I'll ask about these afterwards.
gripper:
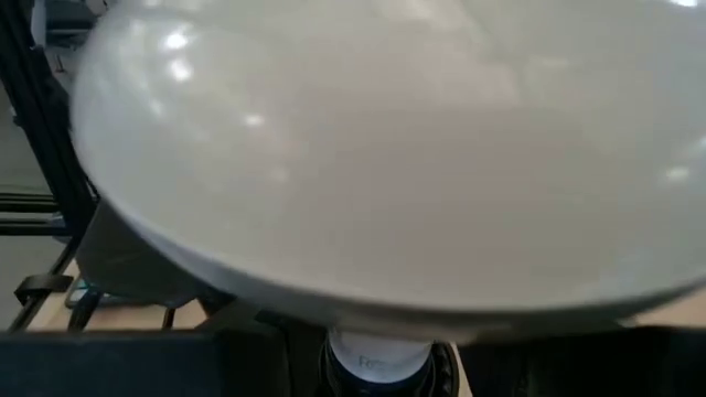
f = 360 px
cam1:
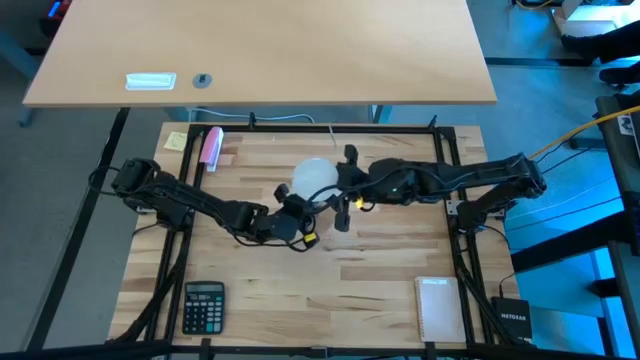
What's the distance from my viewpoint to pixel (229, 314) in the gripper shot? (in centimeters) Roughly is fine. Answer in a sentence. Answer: From the look of it, pixel (229, 314) in the gripper shot is 6 centimeters from the camera.
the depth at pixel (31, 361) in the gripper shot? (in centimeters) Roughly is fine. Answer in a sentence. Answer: The distance between the camera and pixel (31, 361) in the gripper shot comes out to 3 centimeters.
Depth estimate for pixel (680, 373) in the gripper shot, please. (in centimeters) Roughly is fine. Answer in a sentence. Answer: The range from the camera to pixel (680, 373) in the gripper shot is 4 centimeters.
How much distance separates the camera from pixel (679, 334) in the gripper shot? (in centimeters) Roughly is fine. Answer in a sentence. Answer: Along the camera's viewing axis, pixel (679, 334) in the gripper shot is 4 centimeters out.
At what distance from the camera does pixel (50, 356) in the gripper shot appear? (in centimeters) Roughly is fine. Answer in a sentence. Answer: From where the picture was taken, pixel (50, 356) in the gripper shot is about 3 centimeters away.
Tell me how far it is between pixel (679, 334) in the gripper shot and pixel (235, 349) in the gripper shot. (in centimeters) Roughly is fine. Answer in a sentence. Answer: Pixel (679, 334) in the gripper shot and pixel (235, 349) in the gripper shot are 5 centimeters apart.
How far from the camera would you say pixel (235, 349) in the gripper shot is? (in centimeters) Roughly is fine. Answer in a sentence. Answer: Pixel (235, 349) in the gripper shot lies at roughly 4 centimeters from the camera.
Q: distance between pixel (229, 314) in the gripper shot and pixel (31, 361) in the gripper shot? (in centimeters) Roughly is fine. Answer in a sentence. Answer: The vector from pixel (229, 314) in the gripper shot to pixel (31, 361) in the gripper shot has a length of 3 centimeters.
